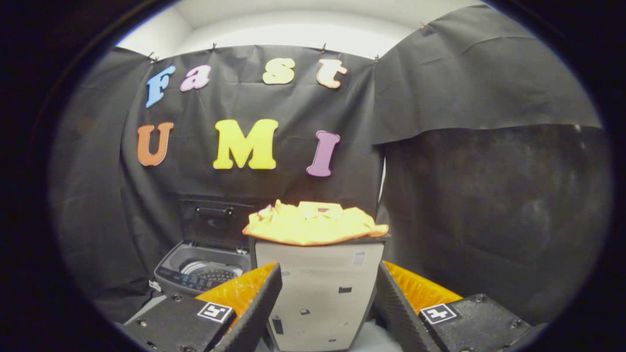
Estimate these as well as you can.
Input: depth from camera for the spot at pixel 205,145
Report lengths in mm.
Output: 962 millimetres.
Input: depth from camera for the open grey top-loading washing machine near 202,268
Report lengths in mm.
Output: 575 millimetres.
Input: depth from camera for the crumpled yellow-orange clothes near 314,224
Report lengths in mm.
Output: 527 millimetres.
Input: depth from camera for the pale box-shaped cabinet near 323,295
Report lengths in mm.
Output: 439 millimetres.
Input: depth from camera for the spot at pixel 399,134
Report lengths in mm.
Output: 806 millimetres.
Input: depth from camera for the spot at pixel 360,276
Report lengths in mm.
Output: 453 millimetres.
